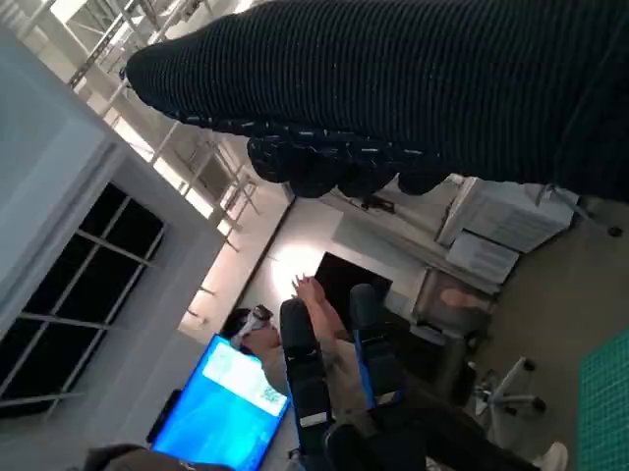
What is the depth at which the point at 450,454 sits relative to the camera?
1631 millimetres

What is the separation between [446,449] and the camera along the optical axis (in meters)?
1.639

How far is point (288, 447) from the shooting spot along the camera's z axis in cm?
314.8

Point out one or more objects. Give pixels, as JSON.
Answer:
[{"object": "person", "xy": [314, 325]}, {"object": "glove", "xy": [413, 88]}]
